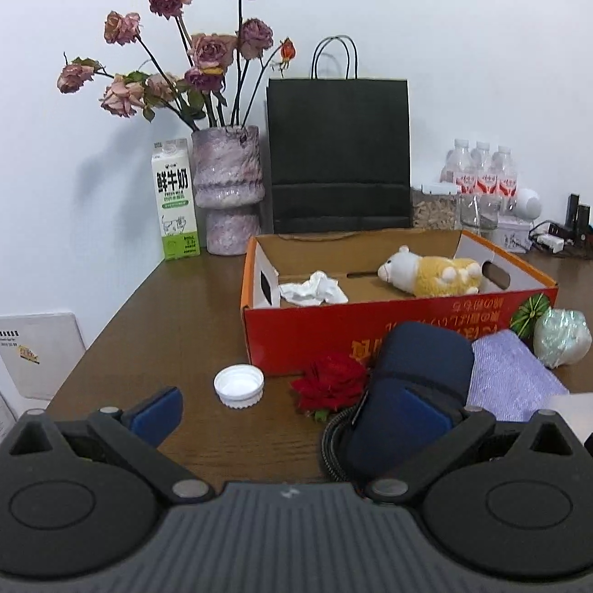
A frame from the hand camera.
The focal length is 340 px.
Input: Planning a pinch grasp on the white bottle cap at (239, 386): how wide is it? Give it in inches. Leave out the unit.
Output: 1.6
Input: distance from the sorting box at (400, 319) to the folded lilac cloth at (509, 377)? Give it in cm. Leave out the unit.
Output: 10.9
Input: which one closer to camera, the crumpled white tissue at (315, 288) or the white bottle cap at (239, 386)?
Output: white bottle cap
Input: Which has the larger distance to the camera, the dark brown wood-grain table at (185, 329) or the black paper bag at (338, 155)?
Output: black paper bag
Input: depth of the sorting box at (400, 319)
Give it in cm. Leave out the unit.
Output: 27.9
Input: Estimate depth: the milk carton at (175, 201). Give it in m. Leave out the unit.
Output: 0.600
